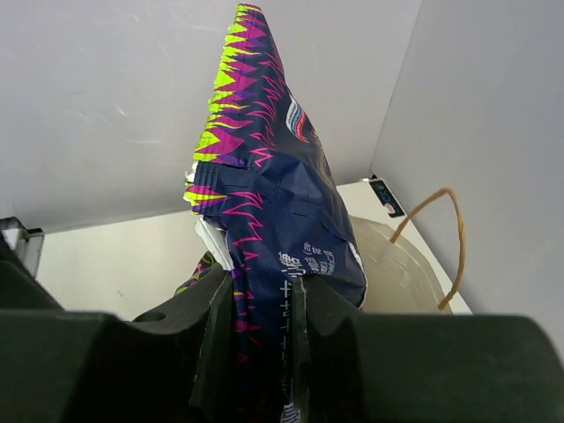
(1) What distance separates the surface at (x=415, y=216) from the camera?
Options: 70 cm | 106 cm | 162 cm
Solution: 70 cm
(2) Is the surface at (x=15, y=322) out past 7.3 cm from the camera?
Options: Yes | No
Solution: No
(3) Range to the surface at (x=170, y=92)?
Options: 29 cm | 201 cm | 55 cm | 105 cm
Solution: 55 cm
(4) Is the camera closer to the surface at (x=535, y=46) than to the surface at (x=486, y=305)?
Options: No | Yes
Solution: Yes
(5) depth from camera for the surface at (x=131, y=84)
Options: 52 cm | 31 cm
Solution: 52 cm
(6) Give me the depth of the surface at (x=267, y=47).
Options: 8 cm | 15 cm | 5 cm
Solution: 15 cm
